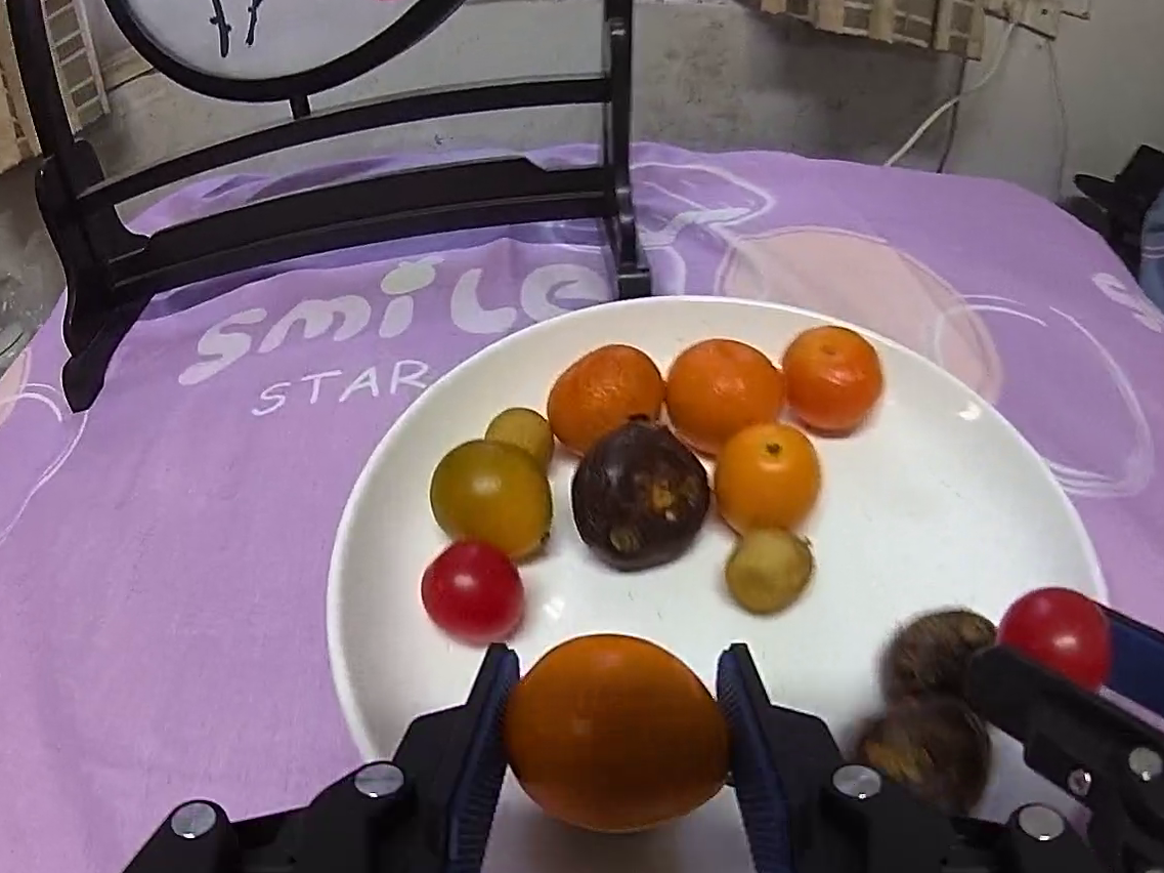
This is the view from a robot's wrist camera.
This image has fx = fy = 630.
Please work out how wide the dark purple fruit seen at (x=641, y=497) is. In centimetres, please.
Roughly 4.4 cm
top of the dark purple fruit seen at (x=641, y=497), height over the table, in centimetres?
Roughly 3.3 cm
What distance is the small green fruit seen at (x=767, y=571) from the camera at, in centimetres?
Roughly 18.1 cm
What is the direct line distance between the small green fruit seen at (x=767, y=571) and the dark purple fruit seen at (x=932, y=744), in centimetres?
Roughly 7.0 cm
